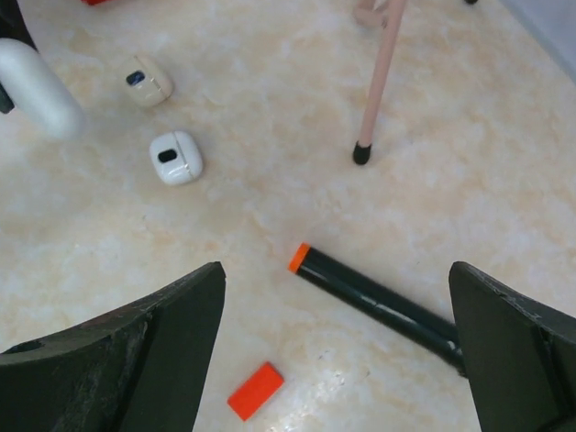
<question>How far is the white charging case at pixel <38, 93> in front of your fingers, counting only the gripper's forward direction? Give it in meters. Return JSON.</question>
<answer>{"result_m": 0.133}</answer>
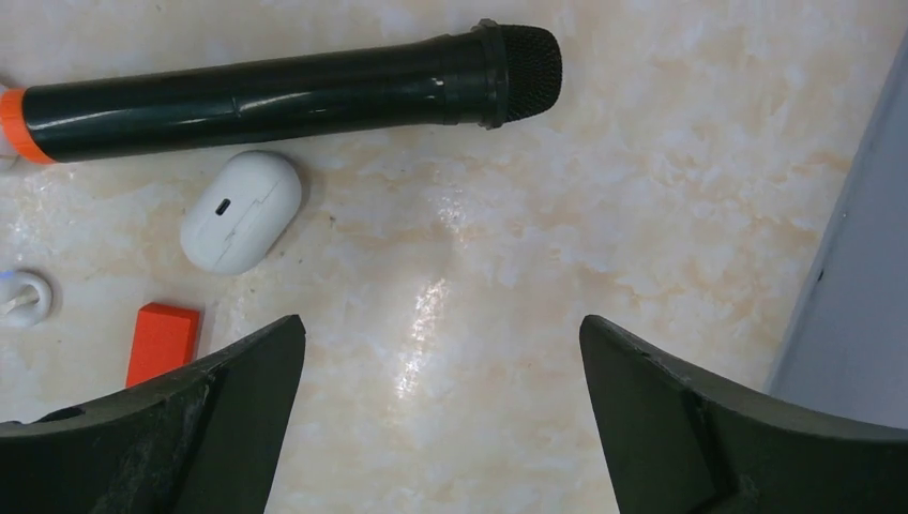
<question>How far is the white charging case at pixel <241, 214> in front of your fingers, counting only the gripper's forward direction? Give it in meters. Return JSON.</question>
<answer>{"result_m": 0.077}</answer>
